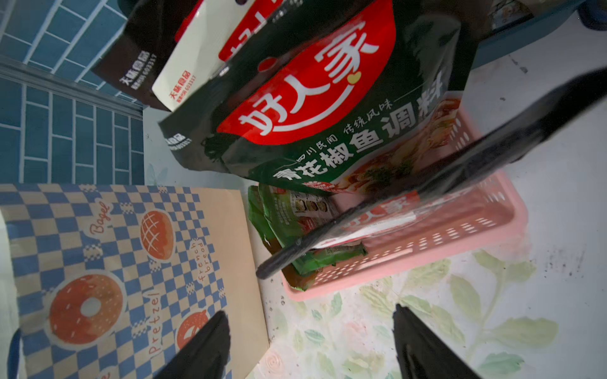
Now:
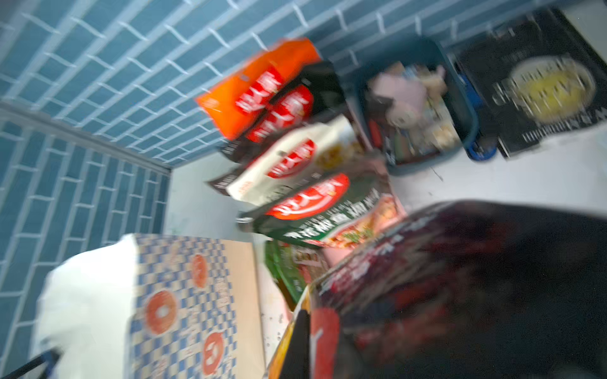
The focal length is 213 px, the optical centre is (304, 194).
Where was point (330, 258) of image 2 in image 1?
[343, 206]
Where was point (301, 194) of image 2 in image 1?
[290, 81]
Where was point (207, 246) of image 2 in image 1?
[170, 198]
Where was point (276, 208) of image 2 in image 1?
[243, 119]
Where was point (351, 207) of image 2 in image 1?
[389, 114]
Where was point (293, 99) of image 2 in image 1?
out of view
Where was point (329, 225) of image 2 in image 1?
[345, 155]
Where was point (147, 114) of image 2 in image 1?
[77, 21]
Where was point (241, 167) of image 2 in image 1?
[161, 36]
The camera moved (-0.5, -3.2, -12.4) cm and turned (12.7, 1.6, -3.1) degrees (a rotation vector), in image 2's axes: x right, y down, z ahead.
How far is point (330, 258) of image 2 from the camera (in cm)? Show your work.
In image 1: (343, 206)
Lens distortion: small
Without the rotation = (343, 206) rotated by (-12.7, -1.6, 3.1) degrees = (336, 257)
Shift in x = 336 - 330 = 6 px, too small to triangulate
Estimated depth ≈ 43.9 cm
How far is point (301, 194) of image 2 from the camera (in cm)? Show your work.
In image 1: (290, 81)
Lens distortion: small, but non-square pixels can throw off triangulation
Estimated depth ≈ 25.3 cm
